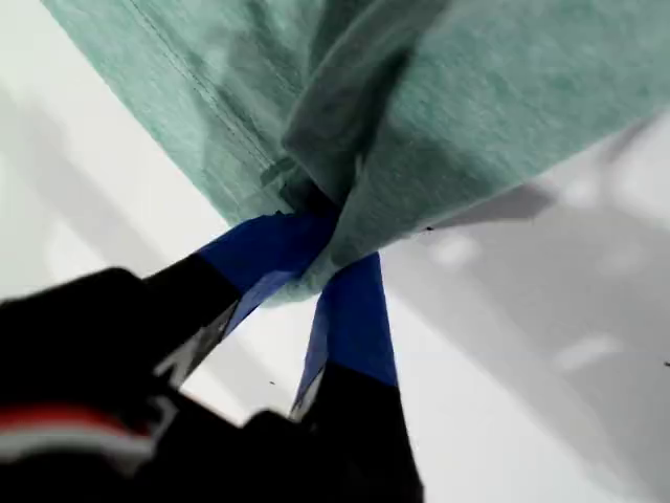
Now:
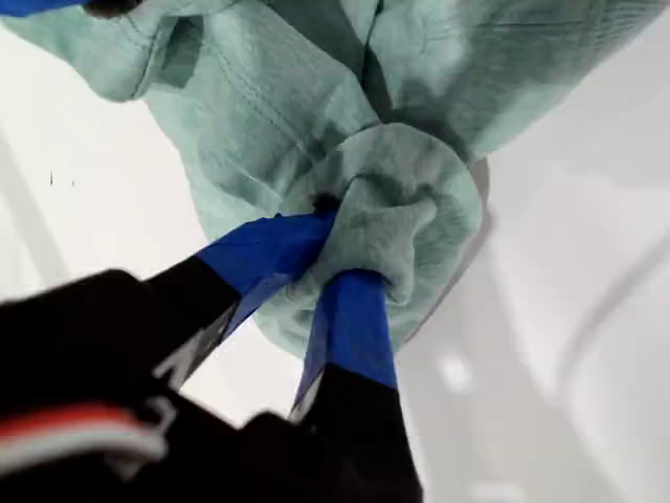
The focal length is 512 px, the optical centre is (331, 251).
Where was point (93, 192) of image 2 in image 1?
out of view
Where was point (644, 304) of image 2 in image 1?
out of view
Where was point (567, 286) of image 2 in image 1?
out of view
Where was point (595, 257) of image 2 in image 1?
out of view
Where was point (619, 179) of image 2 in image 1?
out of view
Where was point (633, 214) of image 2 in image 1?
out of view
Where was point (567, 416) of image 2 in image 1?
out of view
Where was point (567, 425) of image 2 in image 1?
out of view
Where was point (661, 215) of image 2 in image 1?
out of view
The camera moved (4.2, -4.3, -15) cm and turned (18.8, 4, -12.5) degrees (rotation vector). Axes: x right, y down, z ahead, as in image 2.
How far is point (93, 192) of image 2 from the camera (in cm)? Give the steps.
In image 1: out of view, so can't triangulate
Depth by eye ≈ 31.2 cm
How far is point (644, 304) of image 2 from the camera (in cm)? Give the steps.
In image 1: out of view, so can't triangulate
Depth by eye ≈ 18.9 cm
